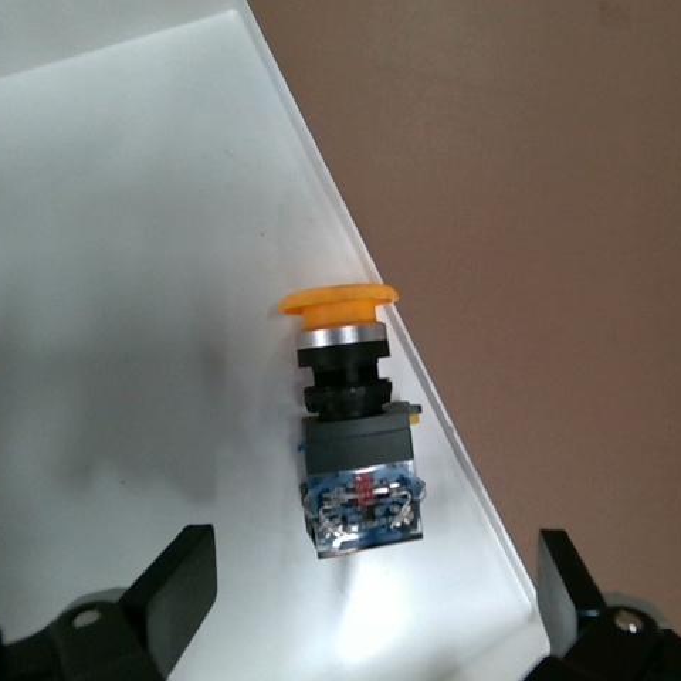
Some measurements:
- Do you need to move left to be aligned with the button at column 351, row 426? Reply YES or NO.
- YES.
- At what distance from the camera does the button at column 351, row 426 appear? Answer in a sentence.
- It's 18.0 centimeters away.
